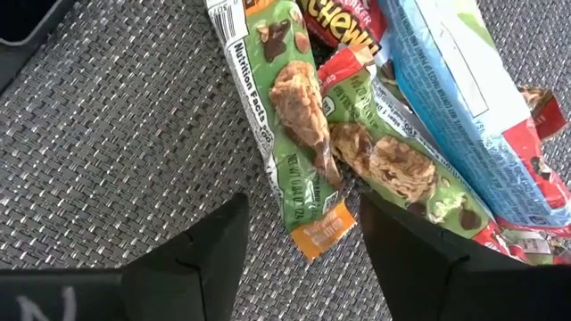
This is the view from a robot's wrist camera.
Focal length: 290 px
Aligning the claw with the green bar at <285, 126> in the end effector's frame takes 0.4 inches left and 1.3 inches up.
